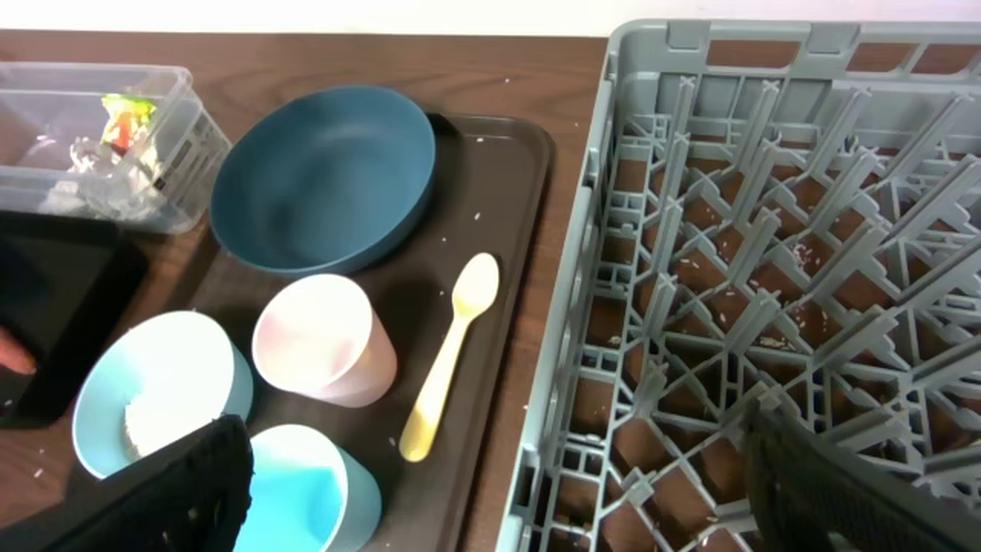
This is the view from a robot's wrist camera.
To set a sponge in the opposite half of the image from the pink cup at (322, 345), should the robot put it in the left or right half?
right

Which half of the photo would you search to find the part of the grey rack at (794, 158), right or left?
right

